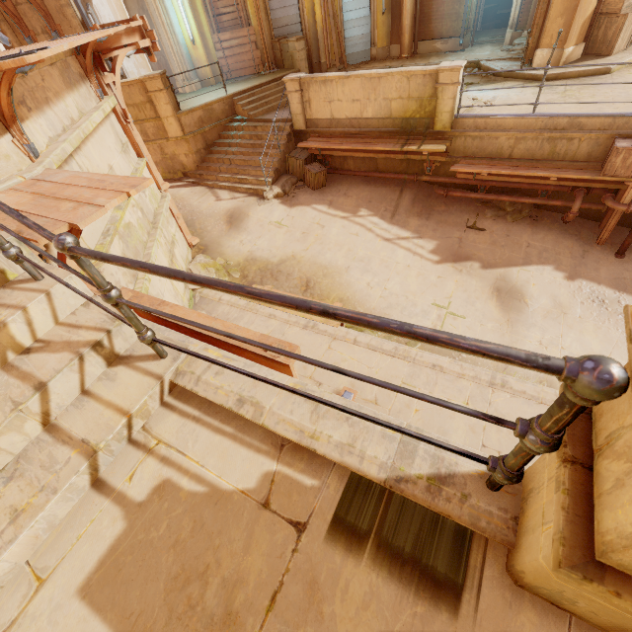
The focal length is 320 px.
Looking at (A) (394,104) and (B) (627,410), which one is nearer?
(B) (627,410)

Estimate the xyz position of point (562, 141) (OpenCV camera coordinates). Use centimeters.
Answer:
(621, -439, 796)

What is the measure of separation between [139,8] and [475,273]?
51.9ft

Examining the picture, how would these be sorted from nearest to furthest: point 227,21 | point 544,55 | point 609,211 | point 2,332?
1. point 2,332
2. point 609,211
3. point 544,55
4. point 227,21

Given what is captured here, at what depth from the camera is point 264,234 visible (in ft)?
32.7

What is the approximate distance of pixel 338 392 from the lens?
5832 mm

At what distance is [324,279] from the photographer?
8586mm

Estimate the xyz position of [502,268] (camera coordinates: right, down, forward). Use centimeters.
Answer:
(507, -130, 861)

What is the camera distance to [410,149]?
9086mm

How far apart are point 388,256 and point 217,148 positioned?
26.5ft

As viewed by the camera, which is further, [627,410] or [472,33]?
[472,33]

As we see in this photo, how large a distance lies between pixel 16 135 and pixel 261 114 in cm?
973

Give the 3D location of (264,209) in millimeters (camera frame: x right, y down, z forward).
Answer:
(-1725, -3533, 10516)

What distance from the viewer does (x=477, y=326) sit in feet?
24.9

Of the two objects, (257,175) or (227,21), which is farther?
(227,21)

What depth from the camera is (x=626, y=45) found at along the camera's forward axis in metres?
9.87

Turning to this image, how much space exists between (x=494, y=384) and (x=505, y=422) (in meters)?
5.14

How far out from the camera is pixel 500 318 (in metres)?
7.71

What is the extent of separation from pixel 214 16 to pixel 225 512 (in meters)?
17.1

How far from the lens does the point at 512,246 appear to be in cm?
894

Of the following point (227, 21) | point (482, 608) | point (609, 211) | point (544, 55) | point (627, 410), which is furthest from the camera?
point (227, 21)

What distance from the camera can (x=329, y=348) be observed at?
655cm

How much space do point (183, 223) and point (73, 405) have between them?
8161 mm
